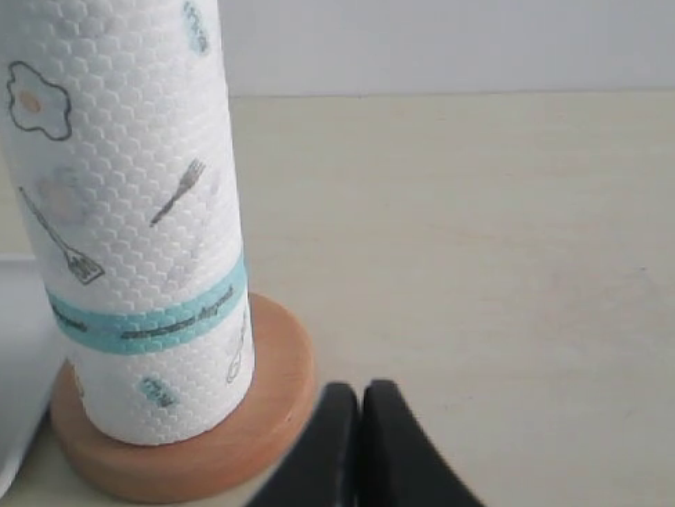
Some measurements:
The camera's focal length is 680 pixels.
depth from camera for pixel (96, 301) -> Approximately 9.4 inches.
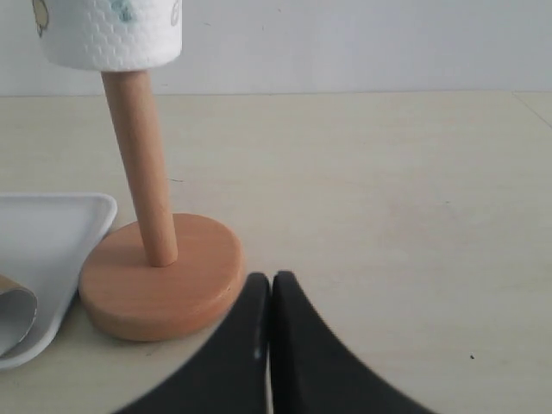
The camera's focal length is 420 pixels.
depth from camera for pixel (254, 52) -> Approximately 24.6 inches.
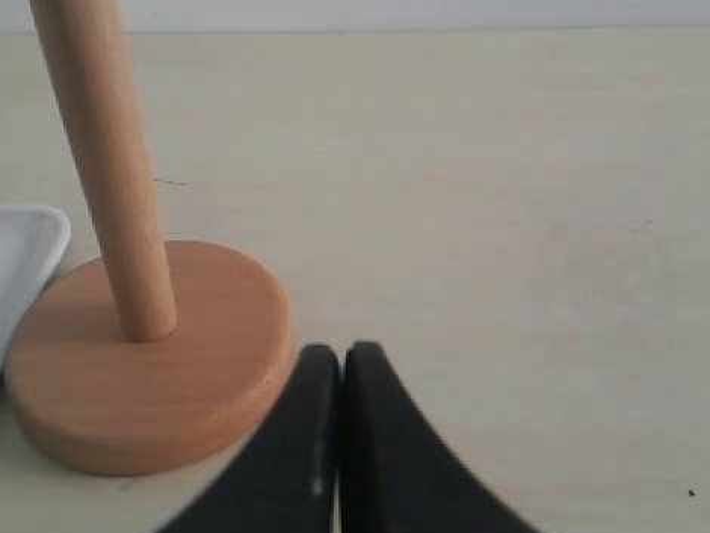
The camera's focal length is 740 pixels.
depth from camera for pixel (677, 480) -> Approximately 11.8 inches.
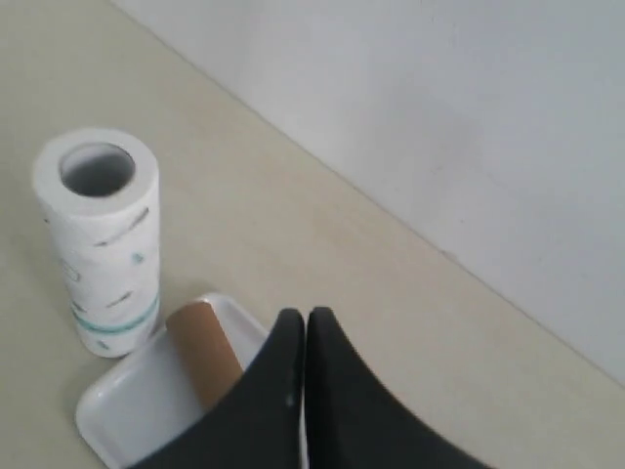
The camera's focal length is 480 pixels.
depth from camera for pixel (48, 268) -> Approximately 21.7 inches.
